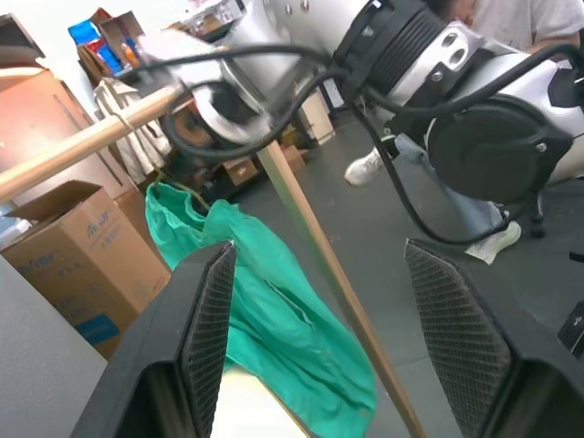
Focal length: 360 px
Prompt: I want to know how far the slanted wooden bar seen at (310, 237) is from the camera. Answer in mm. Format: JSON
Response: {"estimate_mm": 589}

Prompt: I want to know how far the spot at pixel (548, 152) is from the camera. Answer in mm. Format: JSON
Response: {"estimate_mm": 201}

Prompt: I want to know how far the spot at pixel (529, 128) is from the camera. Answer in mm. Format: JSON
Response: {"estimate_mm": 198}

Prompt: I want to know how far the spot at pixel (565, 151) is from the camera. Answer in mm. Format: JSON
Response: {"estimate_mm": 199}

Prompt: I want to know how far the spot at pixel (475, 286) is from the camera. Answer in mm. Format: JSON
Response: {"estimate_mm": 73}

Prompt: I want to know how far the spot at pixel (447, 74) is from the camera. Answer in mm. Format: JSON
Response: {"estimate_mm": 210}

